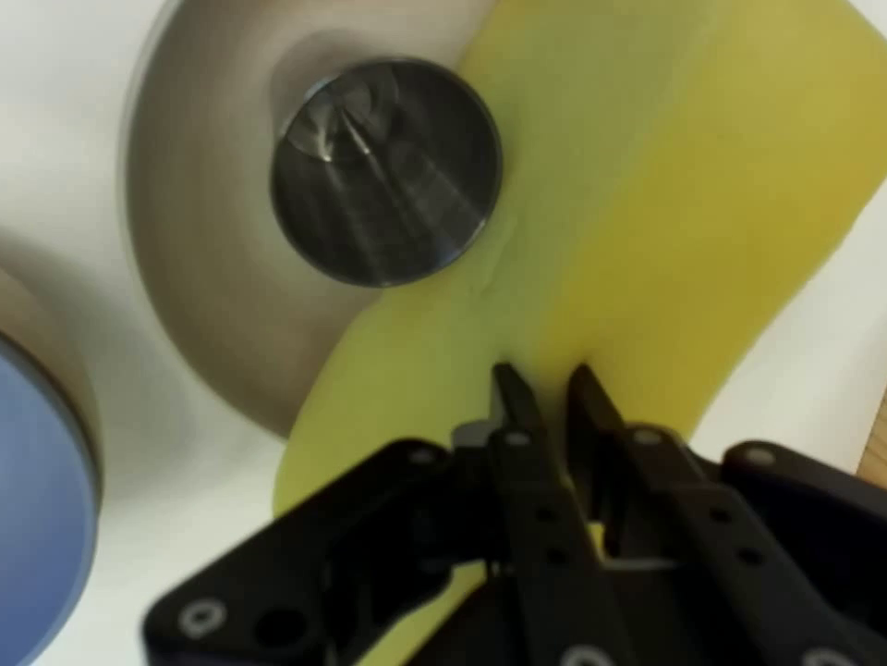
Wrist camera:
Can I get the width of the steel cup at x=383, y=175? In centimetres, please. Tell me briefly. Somewhere near 5.4 cm.
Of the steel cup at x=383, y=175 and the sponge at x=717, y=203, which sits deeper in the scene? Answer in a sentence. The steel cup, it's more distant.
